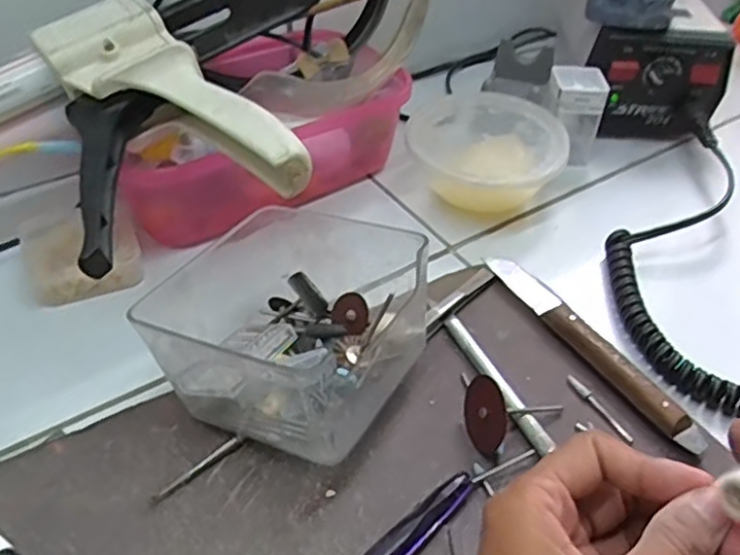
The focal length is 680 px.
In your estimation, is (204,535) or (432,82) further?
(432,82)

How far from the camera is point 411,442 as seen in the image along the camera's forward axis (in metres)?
0.31

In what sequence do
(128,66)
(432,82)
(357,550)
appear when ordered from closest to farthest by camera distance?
(357,550)
(128,66)
(432,82)

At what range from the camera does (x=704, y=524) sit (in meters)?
0.22

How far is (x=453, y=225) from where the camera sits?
427 millimetres

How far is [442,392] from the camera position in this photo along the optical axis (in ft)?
1.09

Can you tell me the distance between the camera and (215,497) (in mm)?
294

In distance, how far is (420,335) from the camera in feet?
1.07

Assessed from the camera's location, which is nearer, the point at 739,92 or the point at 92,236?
the point at 92,236

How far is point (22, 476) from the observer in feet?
0.98

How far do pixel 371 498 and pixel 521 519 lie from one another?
0.08 m

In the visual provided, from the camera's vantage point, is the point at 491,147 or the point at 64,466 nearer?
the point at 64,466

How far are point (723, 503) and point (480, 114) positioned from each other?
31.1 cm

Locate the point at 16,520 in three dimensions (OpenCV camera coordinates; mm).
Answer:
(-137, 95, 285)

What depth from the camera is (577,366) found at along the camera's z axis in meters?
0.34

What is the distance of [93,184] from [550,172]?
249mm

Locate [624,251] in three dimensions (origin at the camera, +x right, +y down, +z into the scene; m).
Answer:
(0.150, -0.015, 0.388)

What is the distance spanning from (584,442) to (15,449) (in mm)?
239

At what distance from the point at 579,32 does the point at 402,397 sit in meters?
0.33

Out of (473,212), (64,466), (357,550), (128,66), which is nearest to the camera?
(357,550)

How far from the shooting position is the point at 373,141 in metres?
0.45

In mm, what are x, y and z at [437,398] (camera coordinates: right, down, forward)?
(33, 58, 328)

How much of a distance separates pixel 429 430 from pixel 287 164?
0.14m
